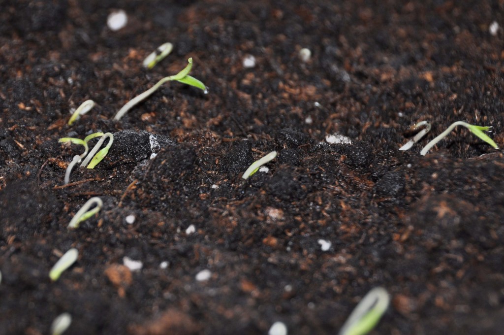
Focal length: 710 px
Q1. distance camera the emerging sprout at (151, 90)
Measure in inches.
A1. Depth: 6.9 inches.

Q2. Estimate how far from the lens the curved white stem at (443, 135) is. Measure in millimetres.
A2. I'd say 162 millimetres.

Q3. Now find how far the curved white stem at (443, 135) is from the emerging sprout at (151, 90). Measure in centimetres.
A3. Roughly 7.1 centimetres in a straight line.

